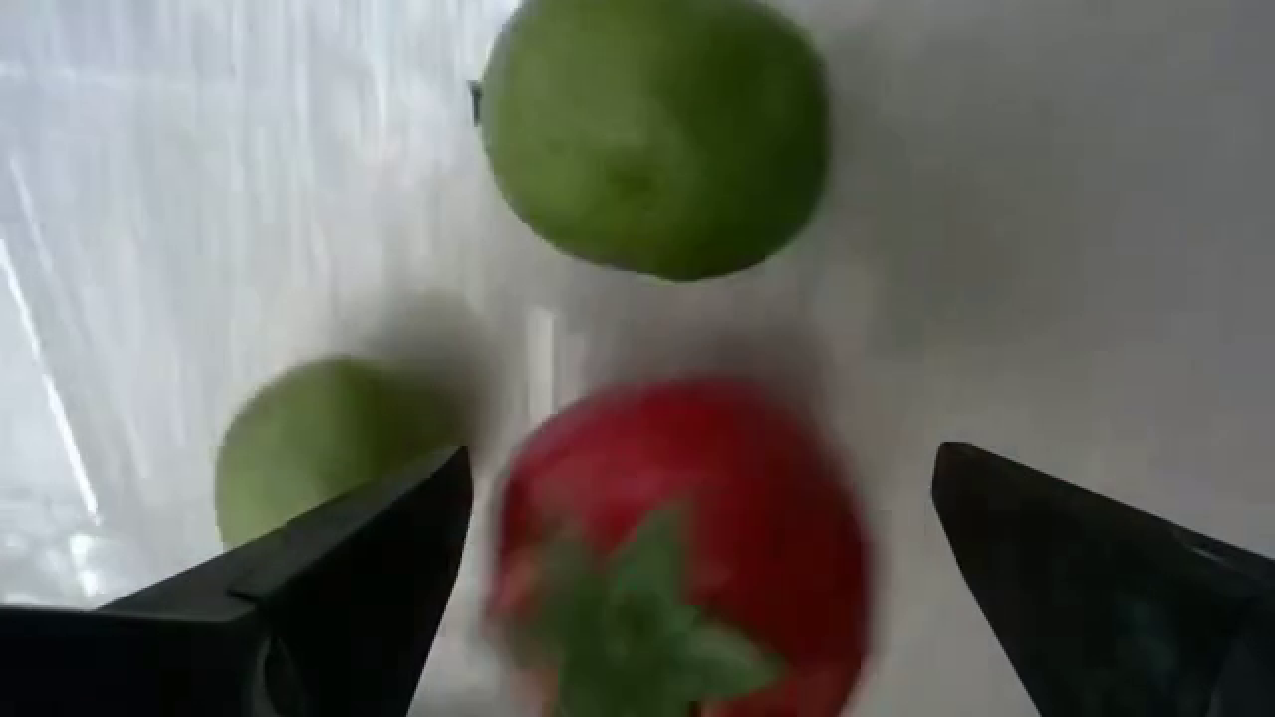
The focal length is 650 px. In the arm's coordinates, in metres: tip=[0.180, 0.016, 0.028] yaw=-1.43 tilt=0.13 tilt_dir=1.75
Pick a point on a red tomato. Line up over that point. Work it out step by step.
Red tomato: at (678, 548)
Going straight down, the gripper lands at: (703, 477)
Gap right in the image ≈ -0.003 m
Gap up in the image ≈ -0.003 m
Image right, in the arm's axes = (cos(yaw), sin(yaw)) = (cos(-1.43), sin(-1.43)) = (0.140, -0.990)
Image up, in the arm's axes = (-sin(yaw), cos(yaw)) = (0.990, 0.140)
Move = gap right · image right + gap up · image up = -0.003 · (0.140, -0.990) + (-0.003) · (0.990, 0.140) = (-0.003, 0.003) m
New position = tip + move = (0.180, 0.016) + (-0.003, 0.003) = (0.177, 0.019) m
Length of the move = √((-0.003)² + 0.003²) = 0.004 m
Lined up already (within 0.02 m)? 0.004 < 0.02, so yes
